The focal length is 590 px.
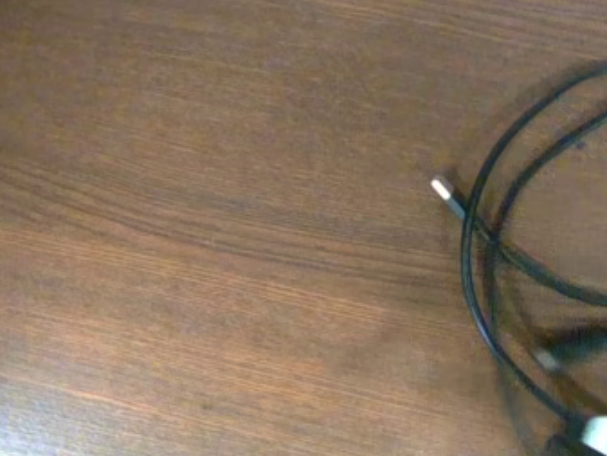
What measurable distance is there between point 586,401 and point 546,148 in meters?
0.153

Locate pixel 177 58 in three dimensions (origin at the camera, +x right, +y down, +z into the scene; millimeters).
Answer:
(-84, -112, 387)

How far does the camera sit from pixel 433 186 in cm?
37.0

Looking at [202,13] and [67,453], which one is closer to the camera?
[67,453]

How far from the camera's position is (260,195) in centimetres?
37.3

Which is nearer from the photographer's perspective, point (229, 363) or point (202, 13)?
point (229, 363)

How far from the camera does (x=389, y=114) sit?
37.7 cm

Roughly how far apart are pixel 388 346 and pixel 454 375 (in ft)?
0.141

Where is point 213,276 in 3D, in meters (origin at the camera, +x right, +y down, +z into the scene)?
(-0.058, 0.031, 0.367)

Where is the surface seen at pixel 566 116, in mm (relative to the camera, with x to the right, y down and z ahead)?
(161, -68, 372)

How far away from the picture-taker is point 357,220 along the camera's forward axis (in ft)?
1.209

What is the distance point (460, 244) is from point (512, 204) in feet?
0.131

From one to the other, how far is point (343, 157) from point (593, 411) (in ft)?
0.699

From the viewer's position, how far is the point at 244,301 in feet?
1.196

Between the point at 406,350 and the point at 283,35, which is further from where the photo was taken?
the point at 283,35

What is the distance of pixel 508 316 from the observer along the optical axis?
1.174 feet

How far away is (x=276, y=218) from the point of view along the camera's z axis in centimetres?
37.1

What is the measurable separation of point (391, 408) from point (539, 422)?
0.087 m

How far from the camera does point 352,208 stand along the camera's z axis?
370 mm

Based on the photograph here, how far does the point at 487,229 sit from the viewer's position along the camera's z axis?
0.364m

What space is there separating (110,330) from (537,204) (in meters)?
0.277
